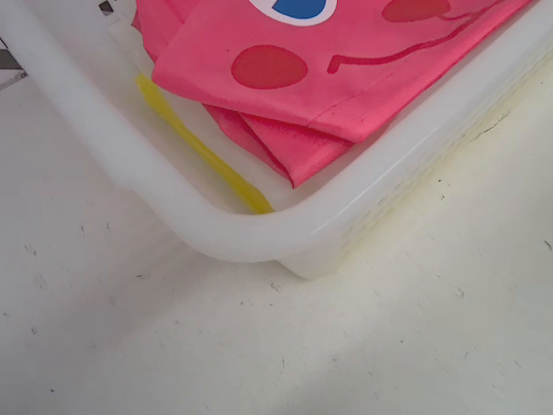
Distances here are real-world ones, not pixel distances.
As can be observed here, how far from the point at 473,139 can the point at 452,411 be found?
0.447 ft

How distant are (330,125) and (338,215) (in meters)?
0.048

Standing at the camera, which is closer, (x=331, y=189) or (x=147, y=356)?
(x=331, y=189)

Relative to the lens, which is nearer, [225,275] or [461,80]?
[461,80]

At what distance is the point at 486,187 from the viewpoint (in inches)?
9.60

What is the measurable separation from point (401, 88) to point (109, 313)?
0.180 m

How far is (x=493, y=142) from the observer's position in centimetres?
25.6

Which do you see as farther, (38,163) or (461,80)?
(38,163)

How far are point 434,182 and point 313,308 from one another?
9.2 cm

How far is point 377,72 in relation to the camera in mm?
199

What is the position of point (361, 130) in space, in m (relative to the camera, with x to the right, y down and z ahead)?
(0.036, -0.030, 0.190)

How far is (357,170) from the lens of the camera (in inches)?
6.36

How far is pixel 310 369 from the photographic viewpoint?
21.6cm

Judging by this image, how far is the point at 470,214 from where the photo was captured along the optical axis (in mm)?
238

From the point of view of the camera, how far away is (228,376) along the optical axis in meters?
0.222

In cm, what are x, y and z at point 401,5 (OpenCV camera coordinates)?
(6.4, -9.6, 22.3)

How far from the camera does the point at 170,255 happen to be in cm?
25.9
